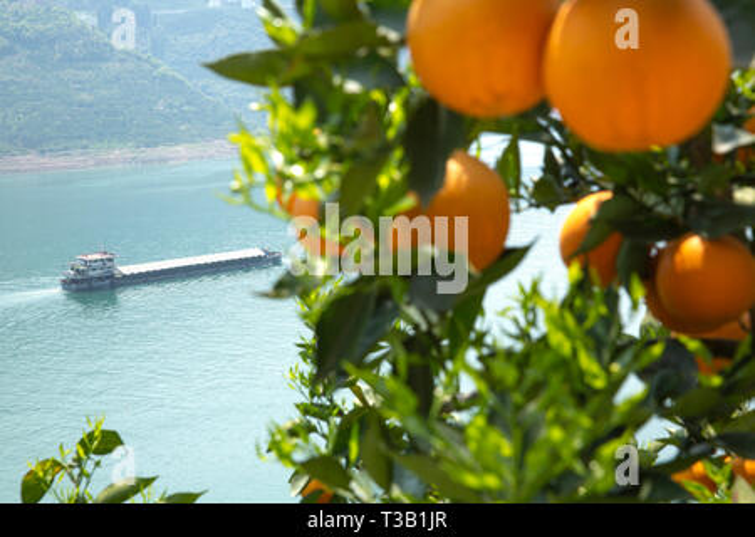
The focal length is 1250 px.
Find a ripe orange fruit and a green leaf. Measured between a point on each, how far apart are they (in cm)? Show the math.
Ripe orange fruit: pixel (468, 203), depth ≈ 85.3 cm
Green leaf: pixel (432, 146), depth ≈ 82.6 cm
Difference across the image ≈ 4.5 cm
Depth difference = 85.3 − 82.6 = 2.7 cm
Total distance = √(difference across the image² + depth difference²) = √(4.5² + 2.7²) = 5.2 cm
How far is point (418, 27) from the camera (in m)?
0.791
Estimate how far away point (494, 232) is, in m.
0.868
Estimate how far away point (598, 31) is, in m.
0.765
